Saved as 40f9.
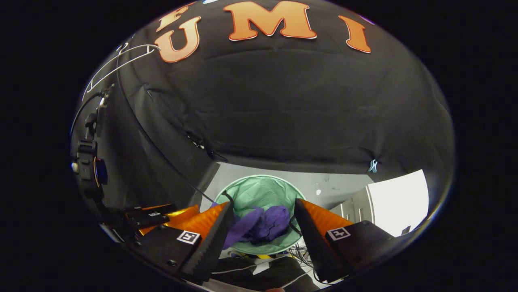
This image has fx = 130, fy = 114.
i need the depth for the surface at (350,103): That's 55.0 centimeters.
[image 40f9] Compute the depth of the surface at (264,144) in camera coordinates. About 87.9 centimeters.
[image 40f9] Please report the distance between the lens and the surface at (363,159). Its depth is about 85.3 centimeters.
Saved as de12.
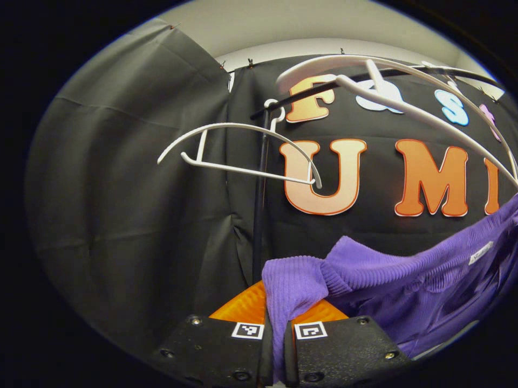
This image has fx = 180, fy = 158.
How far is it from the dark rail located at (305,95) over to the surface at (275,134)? That's roughly 10.4 centimeters.
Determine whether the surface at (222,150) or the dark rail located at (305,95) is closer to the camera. The dark rail located at (305,95) is closer.
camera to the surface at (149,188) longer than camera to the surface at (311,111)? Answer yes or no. no
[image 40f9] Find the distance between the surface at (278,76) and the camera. Roughly 50.6 centimeters.
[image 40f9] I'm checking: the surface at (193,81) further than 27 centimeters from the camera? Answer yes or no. yes
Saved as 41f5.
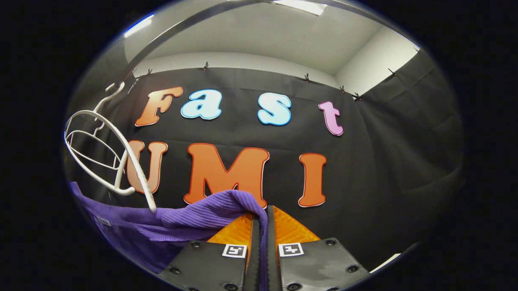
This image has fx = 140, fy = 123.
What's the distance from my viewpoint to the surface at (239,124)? 69.1 centimeters or so.
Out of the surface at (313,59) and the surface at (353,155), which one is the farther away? The surface at (313,59) sits farther back.
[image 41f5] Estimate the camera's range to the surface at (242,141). Roughly 65.1 centimeters from the viewpoint.
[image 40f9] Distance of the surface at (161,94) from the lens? Roughly 61.2 centimeters.
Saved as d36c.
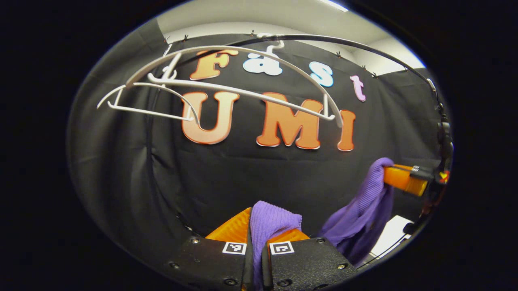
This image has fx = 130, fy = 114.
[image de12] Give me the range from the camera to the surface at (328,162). The surface at (328,162) sits about 54.5 centimeters away.
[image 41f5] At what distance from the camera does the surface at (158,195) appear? 47.9 centimeters from the camera.
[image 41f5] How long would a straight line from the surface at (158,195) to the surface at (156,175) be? Close to 11.5 centimeters.
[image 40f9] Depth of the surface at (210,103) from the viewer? 66.1 centimeters or so.
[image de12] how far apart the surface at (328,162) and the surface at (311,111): roughly 23.9 centimeters
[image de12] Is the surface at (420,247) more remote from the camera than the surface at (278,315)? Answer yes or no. yes
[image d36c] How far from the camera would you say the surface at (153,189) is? The camera is 51.4 centimeters from the surface at (153,189).
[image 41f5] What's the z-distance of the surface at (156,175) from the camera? Depth: 51.5 centimeters.
